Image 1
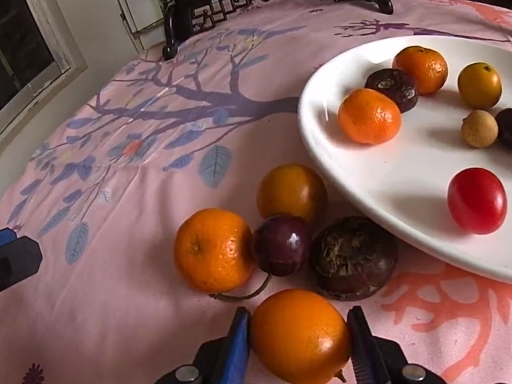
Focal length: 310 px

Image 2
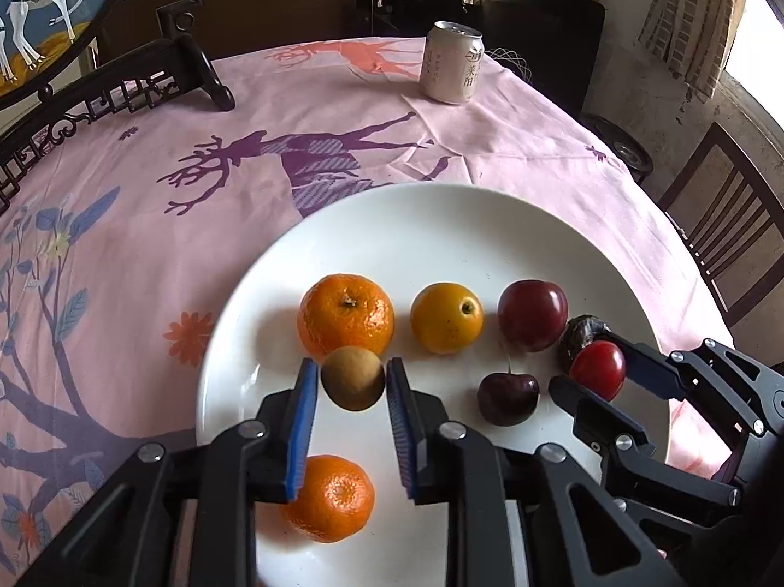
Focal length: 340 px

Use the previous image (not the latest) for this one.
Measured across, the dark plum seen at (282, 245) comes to 2.4cm.
